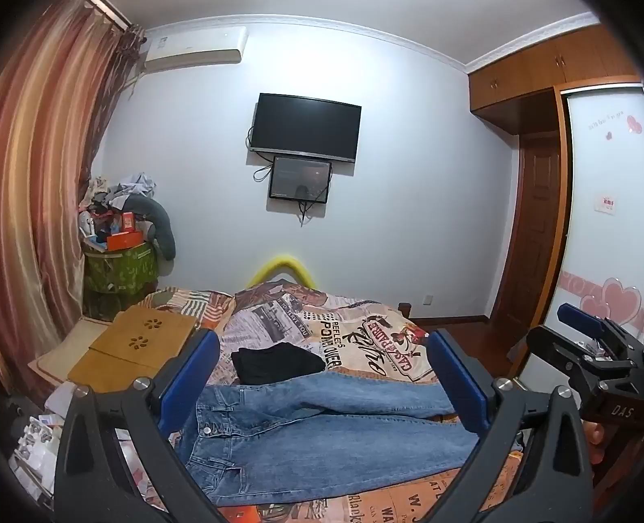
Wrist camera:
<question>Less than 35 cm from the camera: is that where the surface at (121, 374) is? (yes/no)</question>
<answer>No.</answer>
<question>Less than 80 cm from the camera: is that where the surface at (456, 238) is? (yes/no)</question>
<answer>No.</answer>
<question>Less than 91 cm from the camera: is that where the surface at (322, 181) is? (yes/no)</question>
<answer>No.</answer>
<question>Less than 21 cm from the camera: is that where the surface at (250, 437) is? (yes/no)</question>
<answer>No.</answer>
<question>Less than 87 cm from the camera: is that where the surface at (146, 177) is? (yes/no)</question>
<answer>No.</answer>
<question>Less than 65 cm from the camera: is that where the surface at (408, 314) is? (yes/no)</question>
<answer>No.</answer>
